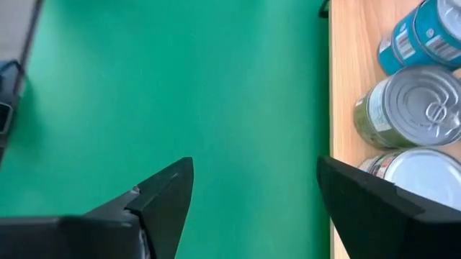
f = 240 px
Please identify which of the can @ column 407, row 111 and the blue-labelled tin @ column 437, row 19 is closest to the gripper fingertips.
the can
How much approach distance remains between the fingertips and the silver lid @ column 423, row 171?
10.0 centimeters
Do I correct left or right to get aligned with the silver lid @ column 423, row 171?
right
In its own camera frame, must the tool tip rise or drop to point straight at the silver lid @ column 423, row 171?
down
